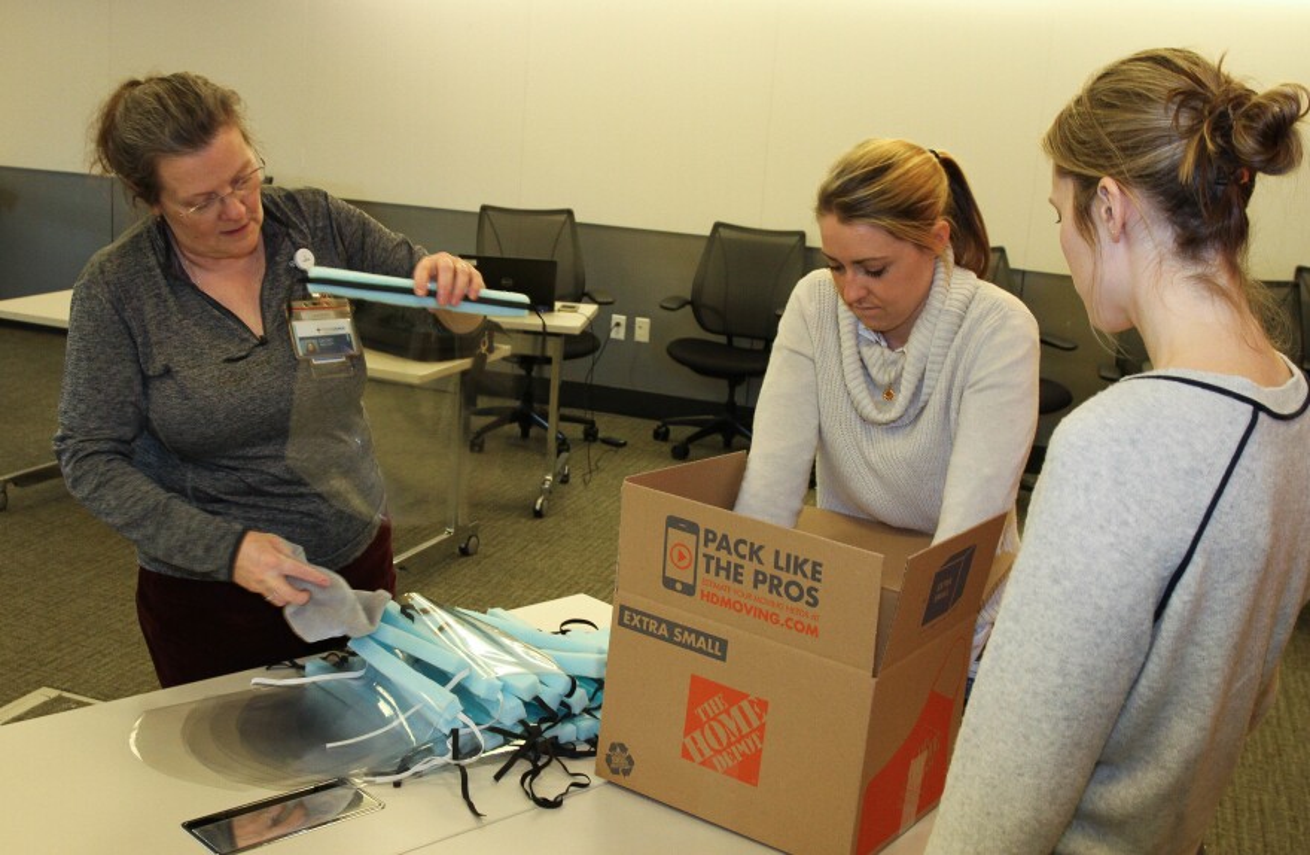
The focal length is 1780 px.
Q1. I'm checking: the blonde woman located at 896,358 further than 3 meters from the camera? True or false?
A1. false

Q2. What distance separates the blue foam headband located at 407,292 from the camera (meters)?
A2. It's roughly 2.17 meters from the lens.

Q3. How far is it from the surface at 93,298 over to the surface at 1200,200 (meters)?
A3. Best guess: 1.28 meters.

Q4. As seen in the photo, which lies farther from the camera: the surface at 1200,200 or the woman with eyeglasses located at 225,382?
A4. the woman with eyeglasses located at 225,382

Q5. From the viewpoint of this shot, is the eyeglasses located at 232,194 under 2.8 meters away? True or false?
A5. true

